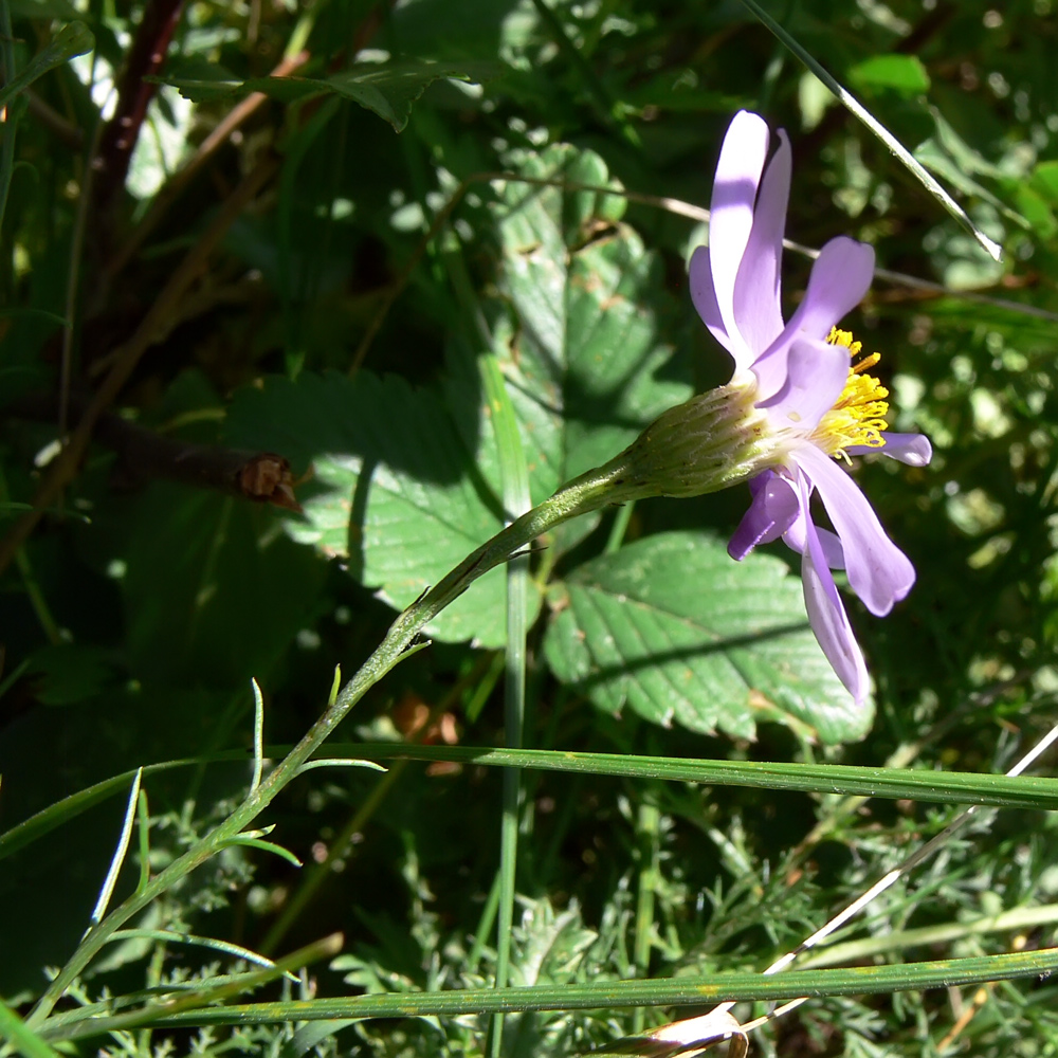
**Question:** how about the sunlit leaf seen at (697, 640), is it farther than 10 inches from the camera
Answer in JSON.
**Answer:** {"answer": false}

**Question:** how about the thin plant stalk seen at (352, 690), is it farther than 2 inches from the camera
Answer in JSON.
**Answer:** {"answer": true}

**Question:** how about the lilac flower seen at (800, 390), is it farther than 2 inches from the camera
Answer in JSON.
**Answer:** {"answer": true}

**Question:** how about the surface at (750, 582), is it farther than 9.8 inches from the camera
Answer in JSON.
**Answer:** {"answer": false}

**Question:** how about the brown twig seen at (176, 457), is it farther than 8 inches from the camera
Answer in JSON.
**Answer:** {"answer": false}

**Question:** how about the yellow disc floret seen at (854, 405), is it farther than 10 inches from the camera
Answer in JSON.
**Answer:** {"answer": false}

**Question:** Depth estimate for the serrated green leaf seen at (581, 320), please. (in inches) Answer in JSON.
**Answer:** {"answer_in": 5.6}

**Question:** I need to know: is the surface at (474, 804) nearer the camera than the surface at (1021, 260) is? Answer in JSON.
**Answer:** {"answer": true}

